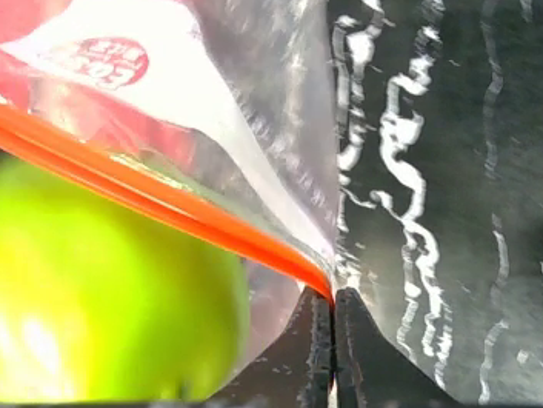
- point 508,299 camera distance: 33.4 cm
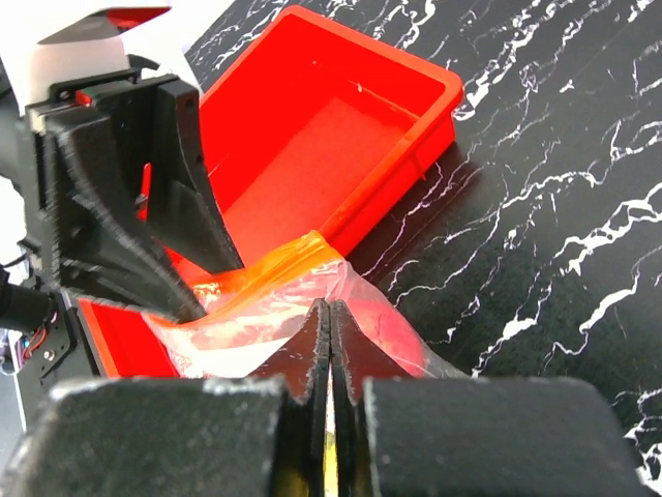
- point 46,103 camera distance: 16.5 cm
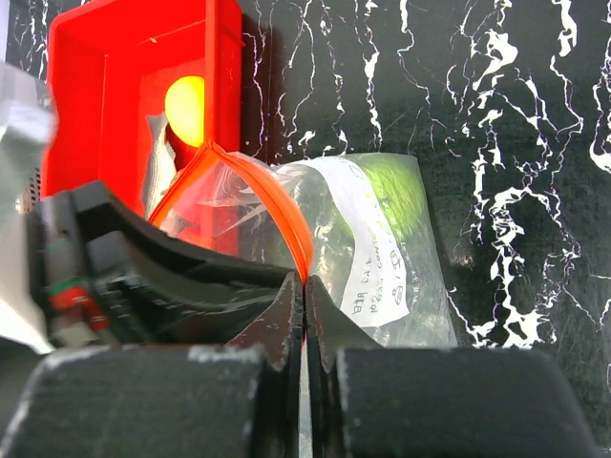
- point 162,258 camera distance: 15.8 cm
